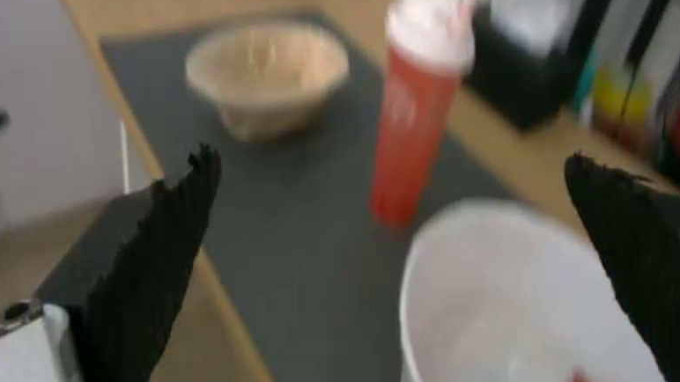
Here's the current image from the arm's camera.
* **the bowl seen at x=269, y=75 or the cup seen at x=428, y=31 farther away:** bowl
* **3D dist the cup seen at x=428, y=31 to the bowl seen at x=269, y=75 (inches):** 11
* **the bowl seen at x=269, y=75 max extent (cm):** 20
